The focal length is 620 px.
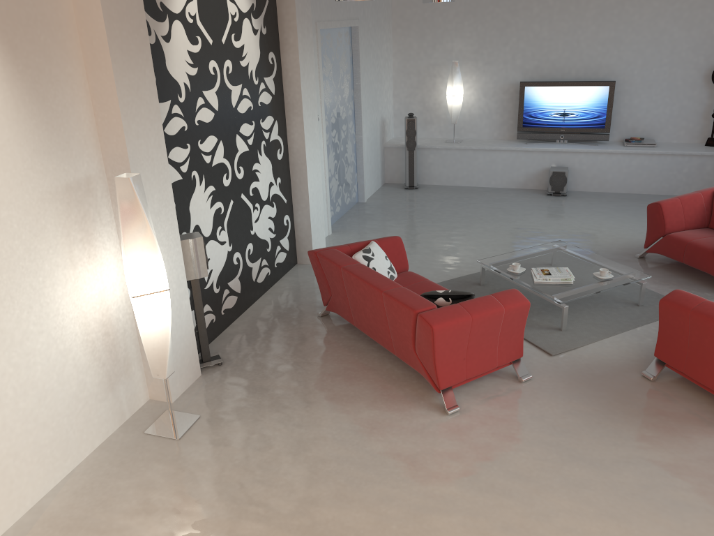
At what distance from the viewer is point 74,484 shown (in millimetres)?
3808

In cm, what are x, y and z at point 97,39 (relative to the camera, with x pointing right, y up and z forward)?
(-153, 135, 365)

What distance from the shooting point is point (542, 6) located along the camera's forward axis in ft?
30.1

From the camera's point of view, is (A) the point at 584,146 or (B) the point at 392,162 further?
(B) the point at 392,162

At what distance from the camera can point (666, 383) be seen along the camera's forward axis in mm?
4563

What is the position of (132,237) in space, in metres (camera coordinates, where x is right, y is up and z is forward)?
(-1.34, 0.18, 3.70)

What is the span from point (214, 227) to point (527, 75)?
249 inches

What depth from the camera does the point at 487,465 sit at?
150 inches

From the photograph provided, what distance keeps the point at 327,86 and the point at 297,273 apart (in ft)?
8.33

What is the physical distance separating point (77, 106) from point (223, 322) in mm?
2429

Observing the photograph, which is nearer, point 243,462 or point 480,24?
point 243,462

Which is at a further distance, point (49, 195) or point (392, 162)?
point (392, 162)

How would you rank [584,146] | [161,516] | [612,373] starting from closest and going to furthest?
[161,516]
[612,373]
[584,146]

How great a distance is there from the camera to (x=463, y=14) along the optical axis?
31.3 ft

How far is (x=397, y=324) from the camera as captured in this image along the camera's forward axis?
14.7 feet

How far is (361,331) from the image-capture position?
5.49 m

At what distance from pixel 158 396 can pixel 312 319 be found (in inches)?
64.8

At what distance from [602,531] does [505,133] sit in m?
7.68

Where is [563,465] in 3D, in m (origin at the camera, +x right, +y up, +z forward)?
(1.27, -1.21, 3.79)

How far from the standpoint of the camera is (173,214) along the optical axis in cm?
440

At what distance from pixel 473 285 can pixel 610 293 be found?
1.31m

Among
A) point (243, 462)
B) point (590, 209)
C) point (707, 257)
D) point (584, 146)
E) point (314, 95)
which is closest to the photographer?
point (243, 462)

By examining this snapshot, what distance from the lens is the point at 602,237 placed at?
748 cm
